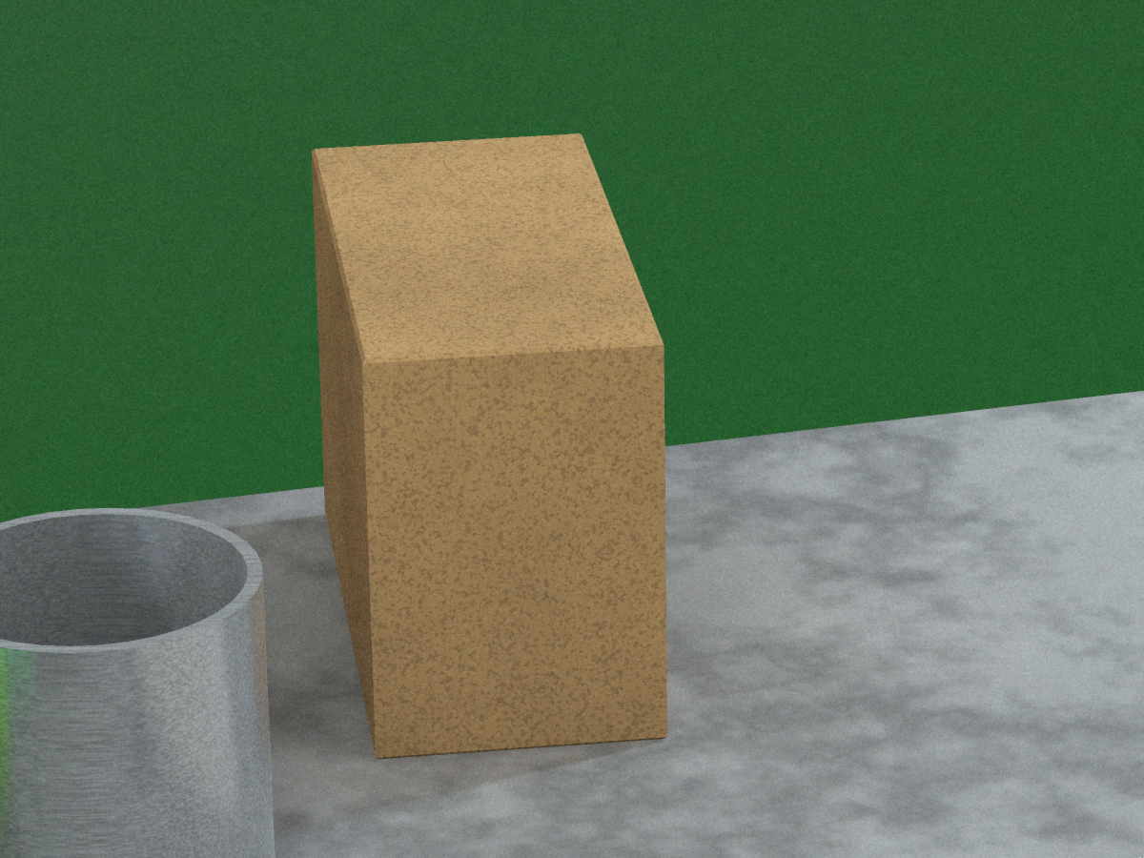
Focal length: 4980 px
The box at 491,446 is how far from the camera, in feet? 3.4 feet
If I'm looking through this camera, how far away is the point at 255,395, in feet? 9.8 feet
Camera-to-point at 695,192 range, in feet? 10.8 feet
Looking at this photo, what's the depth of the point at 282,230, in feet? 10.6 feet
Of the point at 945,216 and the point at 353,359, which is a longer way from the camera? The point at 945,216
